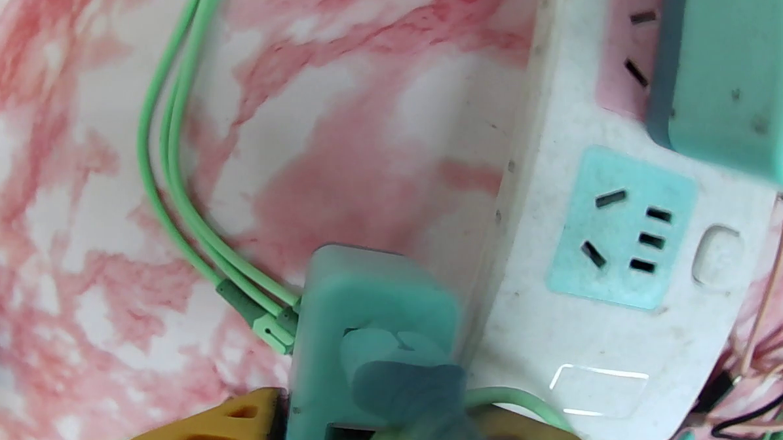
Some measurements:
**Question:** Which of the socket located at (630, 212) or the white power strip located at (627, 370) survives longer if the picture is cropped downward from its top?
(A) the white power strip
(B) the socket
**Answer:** A

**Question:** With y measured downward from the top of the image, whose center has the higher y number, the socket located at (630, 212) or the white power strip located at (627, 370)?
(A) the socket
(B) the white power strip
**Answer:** B

